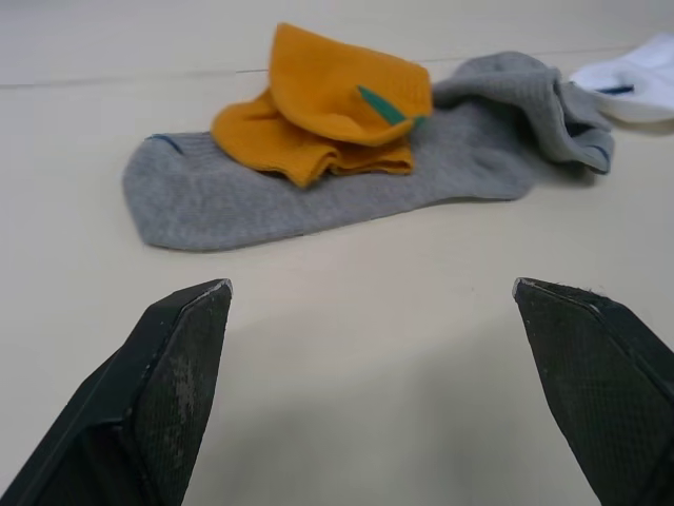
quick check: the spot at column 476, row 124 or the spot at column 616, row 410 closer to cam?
The spot at column 616, row 410
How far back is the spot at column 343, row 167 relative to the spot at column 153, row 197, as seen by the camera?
0.024 meters
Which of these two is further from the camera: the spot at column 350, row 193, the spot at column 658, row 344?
The spot at column 350, row 193
